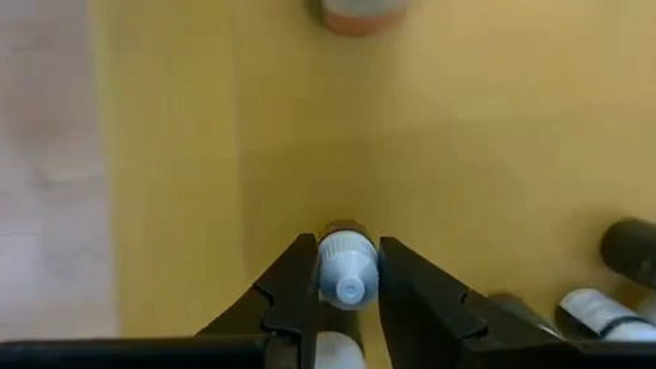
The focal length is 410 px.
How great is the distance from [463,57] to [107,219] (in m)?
0.129

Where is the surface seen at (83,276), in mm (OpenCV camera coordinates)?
(-85, 32, 140)

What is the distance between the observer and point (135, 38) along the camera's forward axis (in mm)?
131

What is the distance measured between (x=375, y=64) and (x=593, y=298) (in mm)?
103

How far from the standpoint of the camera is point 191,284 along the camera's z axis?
0.140 meters

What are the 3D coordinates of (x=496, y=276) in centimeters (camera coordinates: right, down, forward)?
(5.6, 3.1, 13.9)

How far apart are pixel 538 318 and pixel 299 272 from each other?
0.095m

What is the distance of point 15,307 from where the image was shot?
14.1cm

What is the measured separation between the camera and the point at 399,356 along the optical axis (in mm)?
83

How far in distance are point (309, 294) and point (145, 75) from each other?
0.324 ft

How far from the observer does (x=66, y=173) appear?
13.6 cm

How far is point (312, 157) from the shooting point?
0.442 ft

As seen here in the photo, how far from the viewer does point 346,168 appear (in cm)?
13.5

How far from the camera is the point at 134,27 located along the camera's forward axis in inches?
5.16

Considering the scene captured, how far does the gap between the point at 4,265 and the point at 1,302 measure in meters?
0.014

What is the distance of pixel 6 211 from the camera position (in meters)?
0.138

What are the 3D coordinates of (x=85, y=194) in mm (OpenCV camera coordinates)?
(-82, 3, 137)
